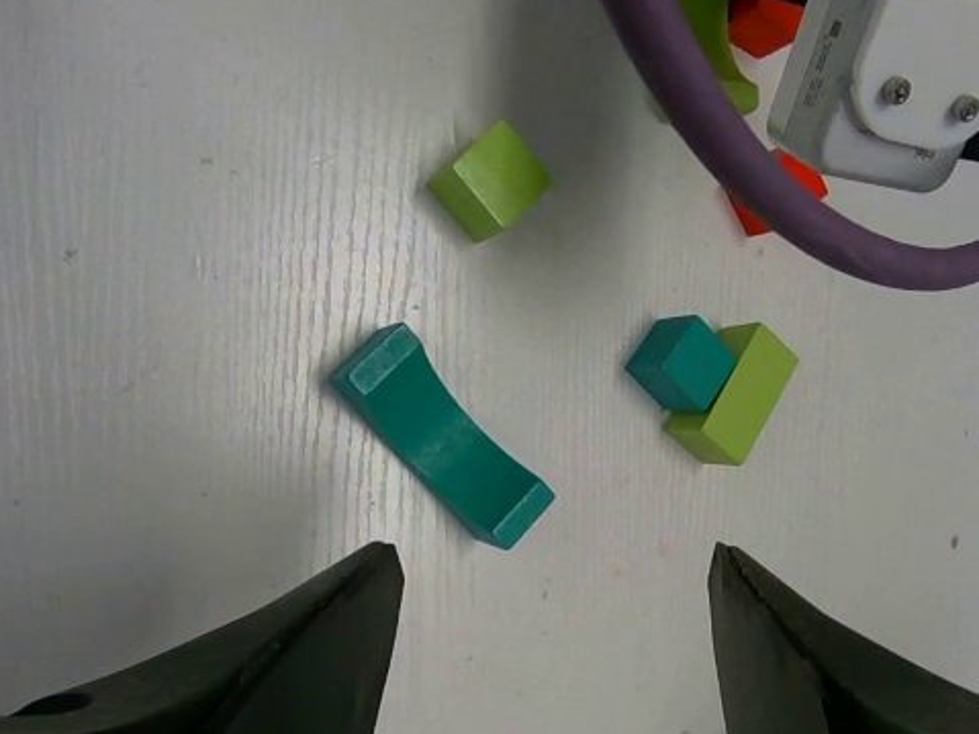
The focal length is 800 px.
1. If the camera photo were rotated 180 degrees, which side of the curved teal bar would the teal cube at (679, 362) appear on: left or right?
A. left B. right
A
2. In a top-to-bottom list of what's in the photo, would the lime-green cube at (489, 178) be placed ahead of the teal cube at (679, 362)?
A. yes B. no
A
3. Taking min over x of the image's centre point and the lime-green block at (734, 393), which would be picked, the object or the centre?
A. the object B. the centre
B
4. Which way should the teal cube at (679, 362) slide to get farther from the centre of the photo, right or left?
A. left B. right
B
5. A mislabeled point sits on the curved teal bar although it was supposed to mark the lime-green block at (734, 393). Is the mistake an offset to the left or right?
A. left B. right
A
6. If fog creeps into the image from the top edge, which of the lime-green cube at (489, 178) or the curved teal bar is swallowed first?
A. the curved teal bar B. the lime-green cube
B
